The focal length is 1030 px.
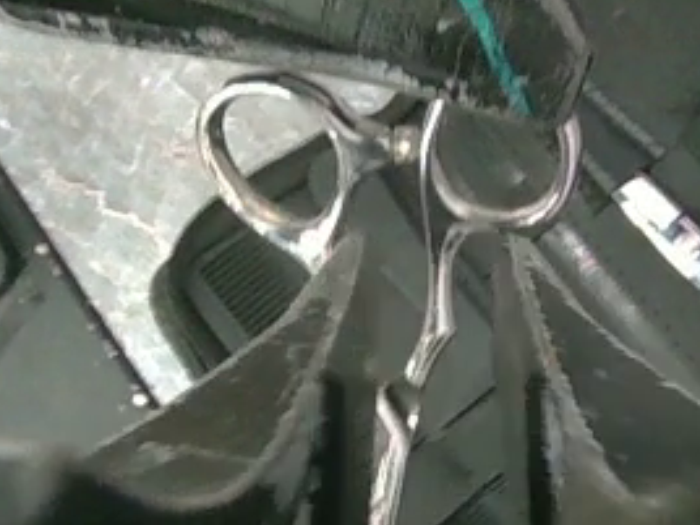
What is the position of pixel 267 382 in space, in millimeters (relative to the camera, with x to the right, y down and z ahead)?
(-7, 11, 96)

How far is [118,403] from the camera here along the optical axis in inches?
15.38

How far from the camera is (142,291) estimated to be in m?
0.393

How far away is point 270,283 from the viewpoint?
1.093 feet

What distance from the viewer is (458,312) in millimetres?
317

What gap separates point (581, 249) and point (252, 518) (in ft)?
0.838

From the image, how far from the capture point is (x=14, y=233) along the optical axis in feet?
1.379

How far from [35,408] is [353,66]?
0.309 m

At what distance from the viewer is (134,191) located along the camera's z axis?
39.9cm

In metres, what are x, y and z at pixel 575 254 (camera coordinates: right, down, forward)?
(0.069, -0.002, 0.311)

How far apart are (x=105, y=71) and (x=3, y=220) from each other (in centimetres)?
7.2

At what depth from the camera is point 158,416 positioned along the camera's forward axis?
0.298 ft

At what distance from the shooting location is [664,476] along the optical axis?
69mm

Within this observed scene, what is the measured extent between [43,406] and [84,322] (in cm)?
3.4

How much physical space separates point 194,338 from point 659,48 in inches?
6.65

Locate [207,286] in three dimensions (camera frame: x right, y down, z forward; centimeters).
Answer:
(-4.4, 0.7, 33.4)

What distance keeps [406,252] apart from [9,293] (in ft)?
0.580

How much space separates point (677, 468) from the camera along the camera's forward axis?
72mm
